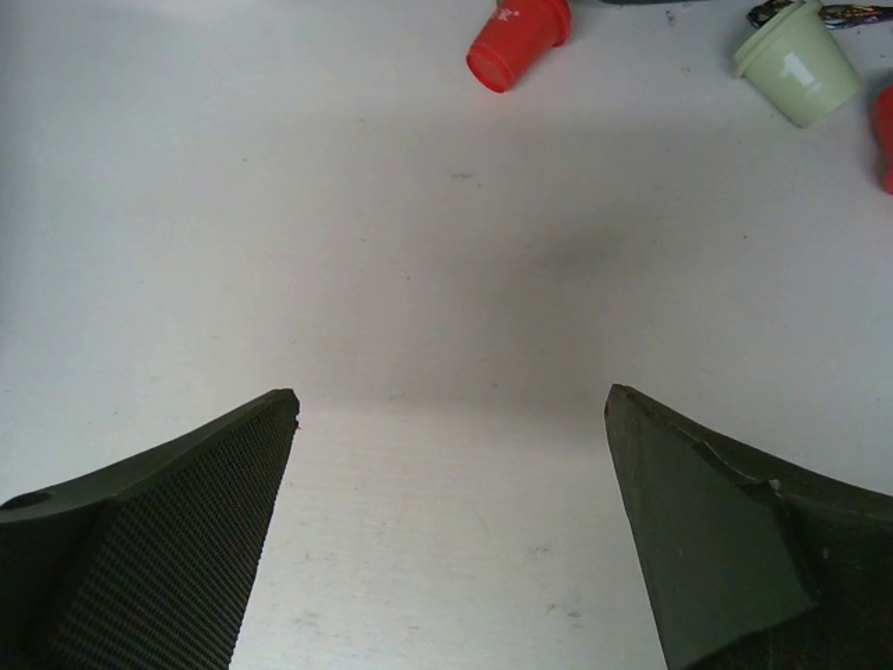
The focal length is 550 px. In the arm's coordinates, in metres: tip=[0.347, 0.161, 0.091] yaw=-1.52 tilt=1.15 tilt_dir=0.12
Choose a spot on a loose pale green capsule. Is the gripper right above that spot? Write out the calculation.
Loose pale green capsule: pixel (796, 59)
Where the gripper would land: (467, 434)
Error right in the image ≈ 0.135 m
Error up in the image ≈ 0.141 m
Image right, in the arm's axes = (cos(yaw), sin(yaw)) = (cos(-1.52), sin(-1.52)) = (0.051, -0.999)
Image up, in the arm's axes = (-sin(yaw), cos(yaw)) = (0.999, 0.051)
Move = error right × image right + error up × image up = 0.135 × (0.051, -0.999) + 0.141 × (0.999, 0.051) = (0.148, -0.128) m
New position = tip + move = (0.347, 0.161) + (0.148, -0.128) = (0.495, 0.033) m
Distance to move = √(0.148² + (-0.128)²) = 0.196 m
Lined up (within 0.02 m)? 0.196 ≥ 0.02, so no
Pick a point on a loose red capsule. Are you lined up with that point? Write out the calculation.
Loose red capsule: pixel (516, 41)
Where the gripper would land: (467, 434)
Error right in the image ≈ 0.026 m
Error up in the image ≈ 0.163 m
Image right, in the arm's axes = (cos(yaw), sin(yaw)) = (cos(-1.52), sin(-1.52)) = (0.051, -0.999)
Image up, in the arm's axes = (-sin(yaw), cos(yaw)) = (0.999, 0.051)
Move = error right × image right + error up × image up = 0.026 × (0.051, -0.999) + 0.163 × (0.999, 0.051) = (0.164, -0.018) m
New position = tip + move = (0.347, 0.161) + (0.164, -0.018) = (0.511, 0.143) m
Distance to move = √(0.164² + (-0.018)²) = 0.165 m
Lined up (within 0.02 m)? 0.165 ≥ 0.02, so no
